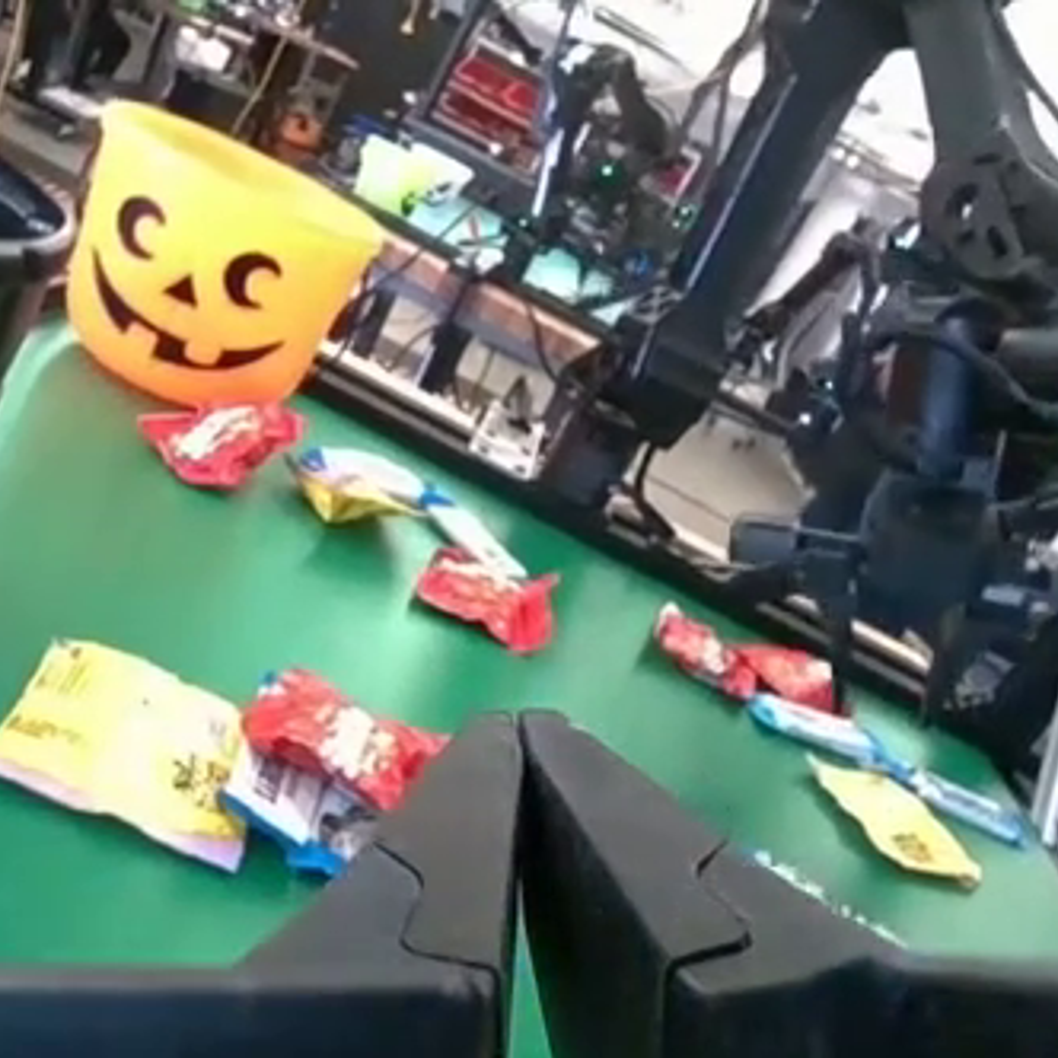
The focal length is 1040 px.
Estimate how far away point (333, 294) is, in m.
0.609
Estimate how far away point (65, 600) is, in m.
0.392
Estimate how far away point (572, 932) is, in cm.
8.0
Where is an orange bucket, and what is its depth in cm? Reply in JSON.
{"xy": [221, 256], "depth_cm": 55.5}
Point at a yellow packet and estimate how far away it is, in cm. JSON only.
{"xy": [909, 833], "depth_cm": 55.8}
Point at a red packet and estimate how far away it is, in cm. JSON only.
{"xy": [505, 603], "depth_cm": 55.2}
